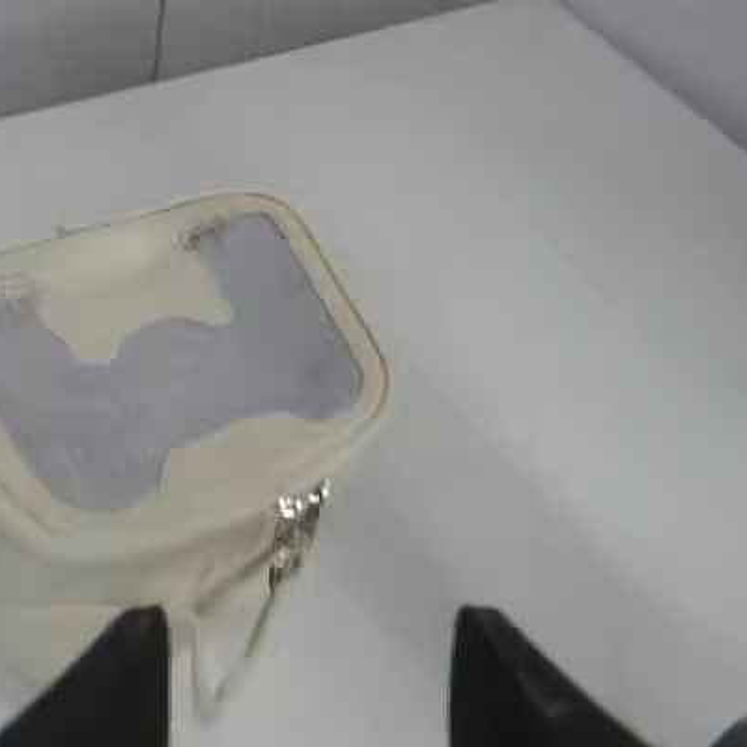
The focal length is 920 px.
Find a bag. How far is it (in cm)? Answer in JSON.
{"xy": [129, 406], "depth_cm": 32.8}
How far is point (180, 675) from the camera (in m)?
0.418
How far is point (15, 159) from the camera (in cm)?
58.0
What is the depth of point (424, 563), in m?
0.481
